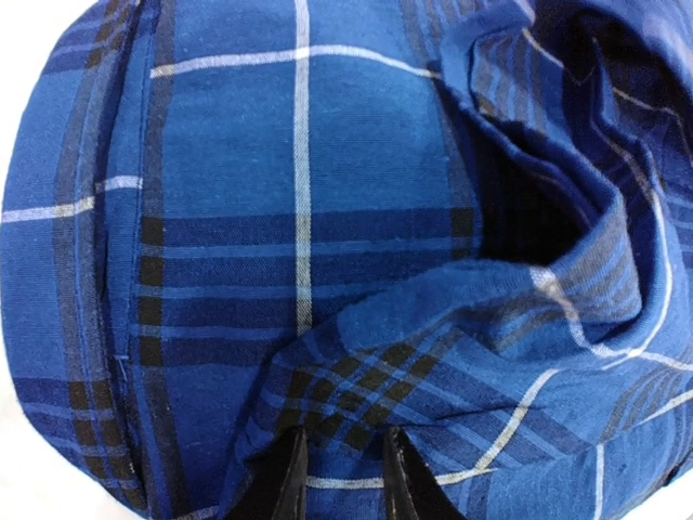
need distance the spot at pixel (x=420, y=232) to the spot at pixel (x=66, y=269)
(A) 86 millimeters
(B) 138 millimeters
(A) 86 millimeters
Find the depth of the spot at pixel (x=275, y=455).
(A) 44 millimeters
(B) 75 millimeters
(B) 75 millimeters
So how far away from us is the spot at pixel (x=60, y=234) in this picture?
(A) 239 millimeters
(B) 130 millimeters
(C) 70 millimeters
(C) 70 millimeters
